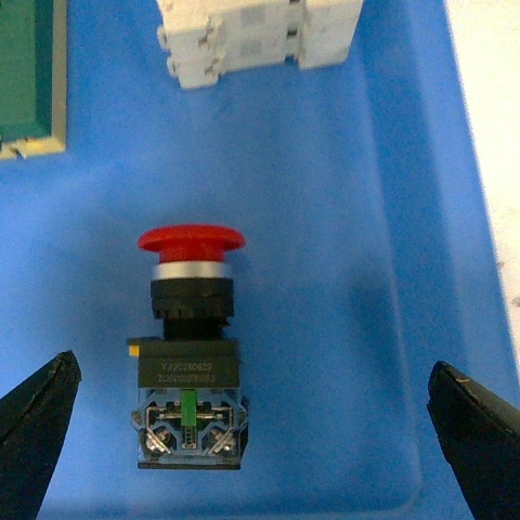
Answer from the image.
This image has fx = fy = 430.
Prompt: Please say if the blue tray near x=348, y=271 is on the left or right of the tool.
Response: Should be right.

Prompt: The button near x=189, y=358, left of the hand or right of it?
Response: It's left for the button near x=189, y=358.

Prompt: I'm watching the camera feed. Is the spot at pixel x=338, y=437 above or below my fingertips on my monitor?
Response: In the picture, the spot at pixel x=338, y=437 is below the fingertips.

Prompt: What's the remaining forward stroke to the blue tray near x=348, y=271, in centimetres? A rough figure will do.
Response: 7cm along the approach axis.

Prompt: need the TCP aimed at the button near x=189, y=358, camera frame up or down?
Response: Direction: down.

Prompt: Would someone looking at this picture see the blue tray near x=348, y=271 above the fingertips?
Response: Yes.

